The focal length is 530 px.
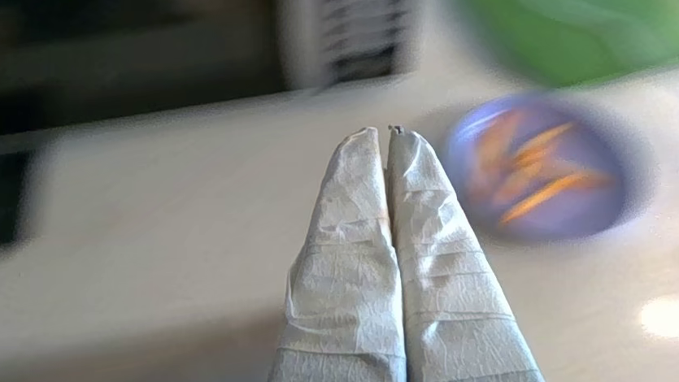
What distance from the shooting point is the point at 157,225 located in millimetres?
526

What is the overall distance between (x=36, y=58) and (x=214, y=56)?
0.17 metres

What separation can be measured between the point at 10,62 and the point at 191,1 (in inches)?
7.40

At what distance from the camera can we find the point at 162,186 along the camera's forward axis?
0.55 metres

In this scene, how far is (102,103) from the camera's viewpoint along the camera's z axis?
56.1 centimetres

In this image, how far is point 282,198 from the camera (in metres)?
0.54

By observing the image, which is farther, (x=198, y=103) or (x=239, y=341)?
(x=198, y=103)

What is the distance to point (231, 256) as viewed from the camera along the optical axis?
1.655ft

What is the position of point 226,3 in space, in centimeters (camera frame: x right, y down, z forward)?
(-10.9, -18.0, 49.5)

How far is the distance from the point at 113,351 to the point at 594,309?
0.44 m

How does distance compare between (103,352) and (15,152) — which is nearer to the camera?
(103,352)

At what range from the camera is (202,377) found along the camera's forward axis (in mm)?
446

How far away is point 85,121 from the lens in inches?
22.69

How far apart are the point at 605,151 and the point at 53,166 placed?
2.022 ft

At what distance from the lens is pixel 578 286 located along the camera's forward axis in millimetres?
501

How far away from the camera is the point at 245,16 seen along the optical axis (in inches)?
20.14

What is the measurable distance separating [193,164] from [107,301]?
0.545ft

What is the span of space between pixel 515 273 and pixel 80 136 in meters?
0.50

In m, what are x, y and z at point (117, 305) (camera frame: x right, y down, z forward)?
(-0.206, 0.106, 0.483)

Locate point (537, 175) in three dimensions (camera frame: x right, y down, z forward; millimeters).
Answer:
(214, -17, 569)
